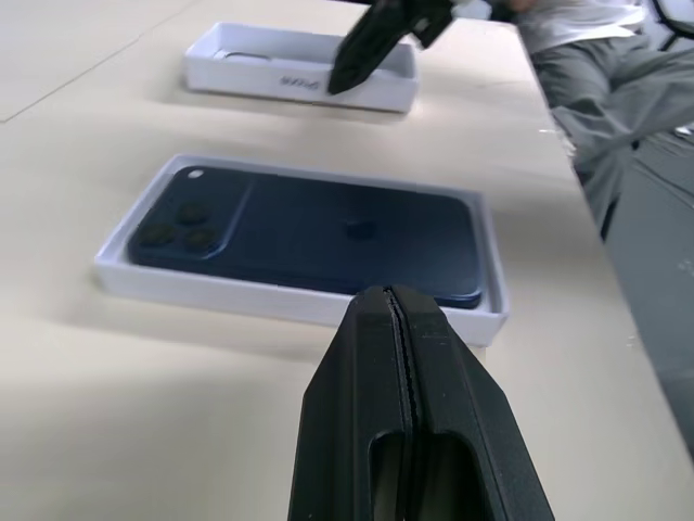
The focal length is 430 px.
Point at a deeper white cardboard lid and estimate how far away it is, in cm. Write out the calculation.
Position in the image: (249, 73)
Endpoints: (186, 54), (418, 79)
Apparent span = sqrt((418 - 186)^2 + (79 - 54)^2) = 233 px
True span ≈ 17.7 cm
Depth = focal length * true span / apparent span = 430 * 17.7 / 233 = 32.7 cm
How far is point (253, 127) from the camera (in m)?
0.30
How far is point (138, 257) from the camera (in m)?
0.18
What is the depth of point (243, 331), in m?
0.18
